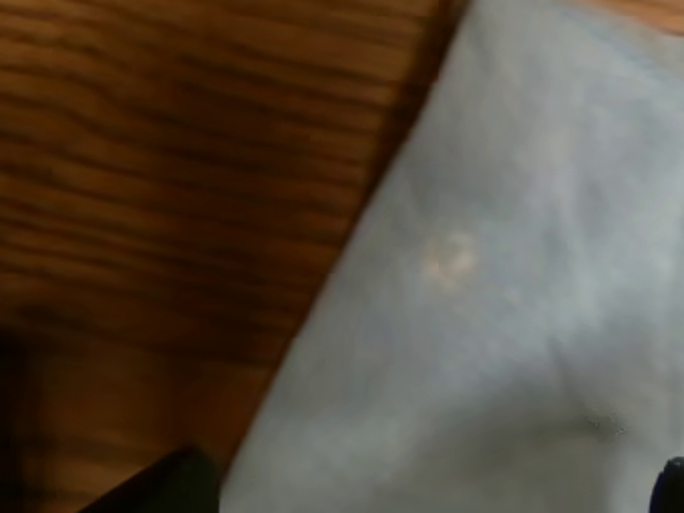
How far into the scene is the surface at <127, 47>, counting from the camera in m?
Looks like 0.112m.
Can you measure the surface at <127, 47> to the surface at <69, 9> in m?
0.011m or so.
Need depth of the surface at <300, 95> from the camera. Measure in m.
Depth: 0.110m.
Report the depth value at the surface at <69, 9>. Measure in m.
0.113m from the camera.
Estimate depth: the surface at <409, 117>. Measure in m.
0.108m, roughly.
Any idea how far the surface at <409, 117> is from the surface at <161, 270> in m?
0.049m or so.
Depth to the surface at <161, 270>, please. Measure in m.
0.115m.
